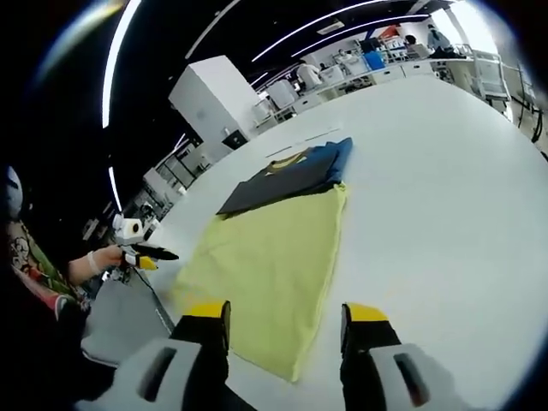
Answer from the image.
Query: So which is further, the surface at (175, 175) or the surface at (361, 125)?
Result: The surface at (175, 175)
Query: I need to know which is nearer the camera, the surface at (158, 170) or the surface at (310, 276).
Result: The surface at (310, 276)
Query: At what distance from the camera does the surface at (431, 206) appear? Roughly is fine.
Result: 14 centimeters
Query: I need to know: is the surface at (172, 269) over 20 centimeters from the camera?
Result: Yes
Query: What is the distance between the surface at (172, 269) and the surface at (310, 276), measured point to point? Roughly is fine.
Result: 44 centimeters
